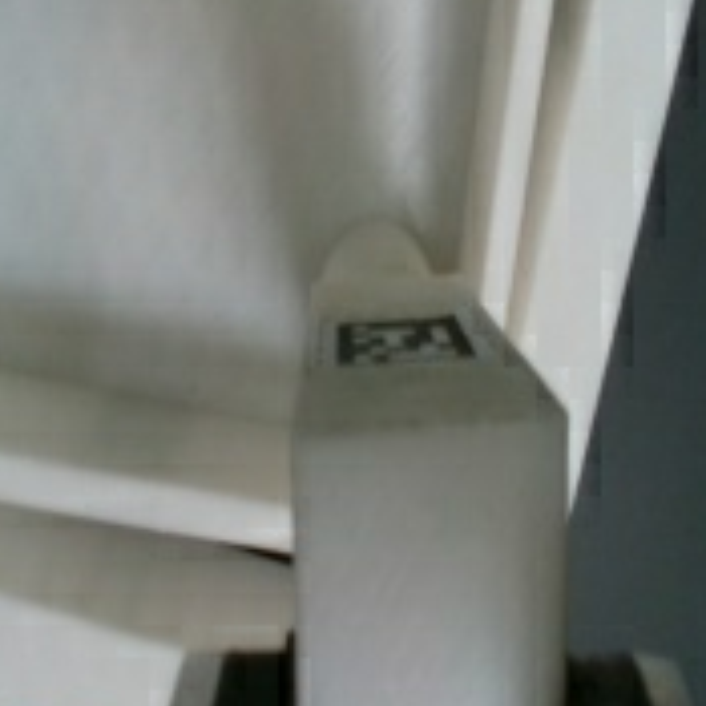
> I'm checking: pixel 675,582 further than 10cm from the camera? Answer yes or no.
Yes.
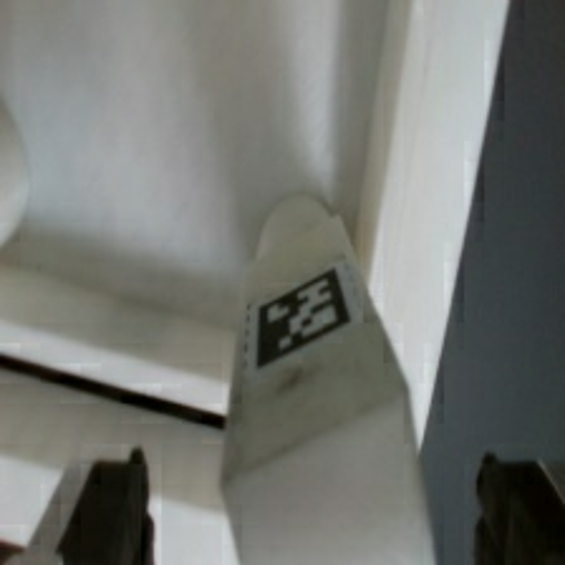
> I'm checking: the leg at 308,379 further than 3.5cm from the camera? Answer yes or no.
Yes.
